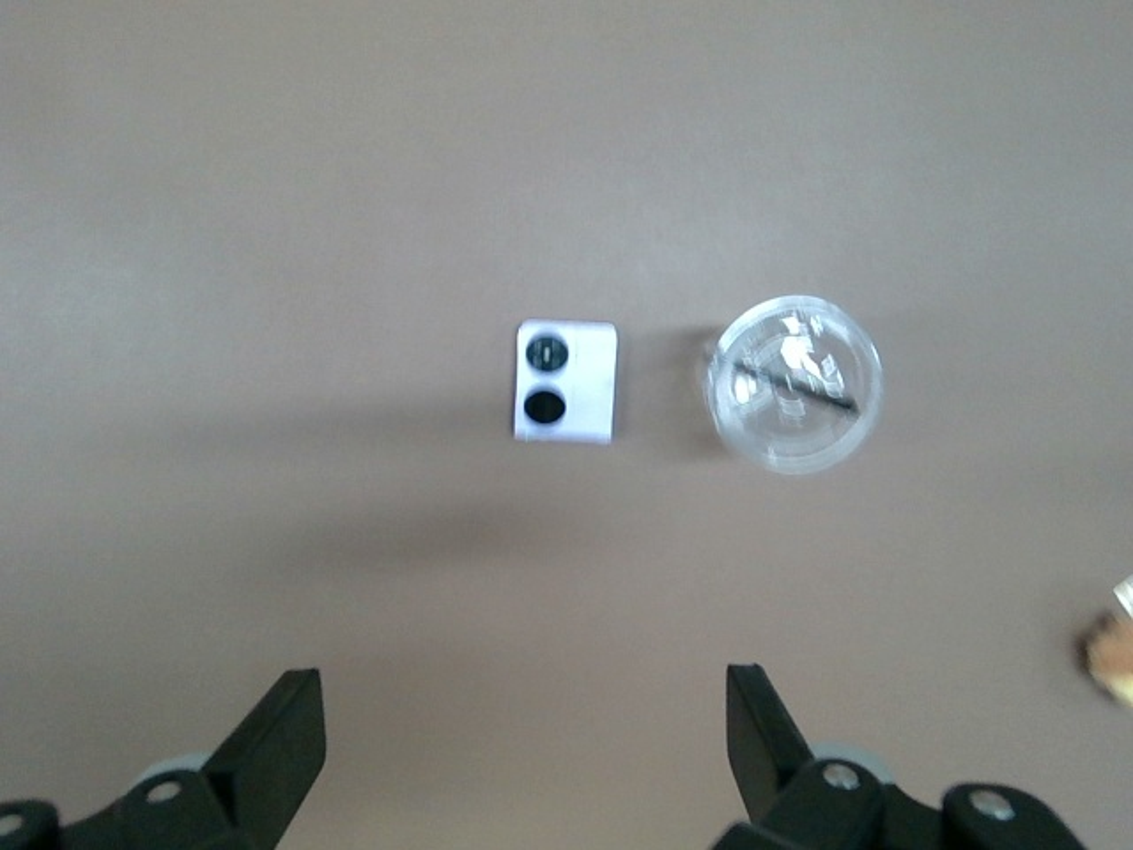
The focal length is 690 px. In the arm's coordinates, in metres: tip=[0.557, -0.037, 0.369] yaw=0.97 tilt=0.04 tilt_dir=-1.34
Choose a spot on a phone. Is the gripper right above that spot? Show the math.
Phone: at (567, 383)
Where the gripper would land: (563, 437)
Offset right in the image: about 0.004 m
Offset up in the image: about 0.042 m
Image right, in the arm's axes = (cos(yaw), sin(yaw)) = (cos(0.97), sin(0.97)) = (0.565, 0.825)
Image up, in the arm's axes = (-sin(yaw), cos(yaw)) = (-0.825, 0.565)
Move = offset right * image right + offset up * image up = 0.004 * (0.565, 0.825) + 0.042 * (-0.825, 0.565) = (-0.032, 0.027) m
New position = tip + move = (0.557, -0.037) + (-0.032, 0.027) = (0.525, -0.010) m
Distance to move = sqrt((-0.032)^2 + 0.027^2) = 0.042 m
Lined up (within 0.02 m)? 0.042 >= 0.02, so no
